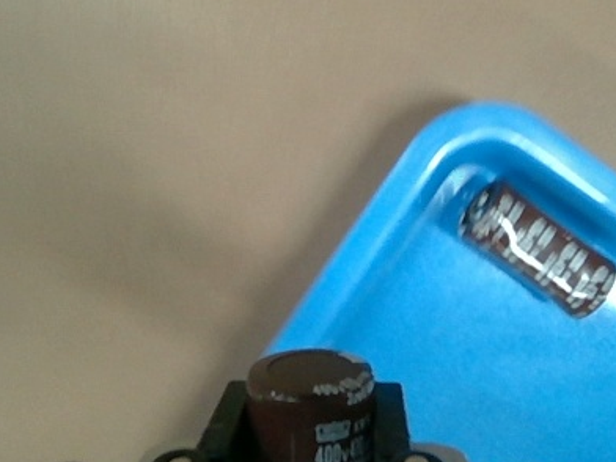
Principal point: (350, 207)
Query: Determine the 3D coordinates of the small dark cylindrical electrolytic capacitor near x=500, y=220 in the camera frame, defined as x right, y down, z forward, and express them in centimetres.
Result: [5.7, 0.5, 23.3]
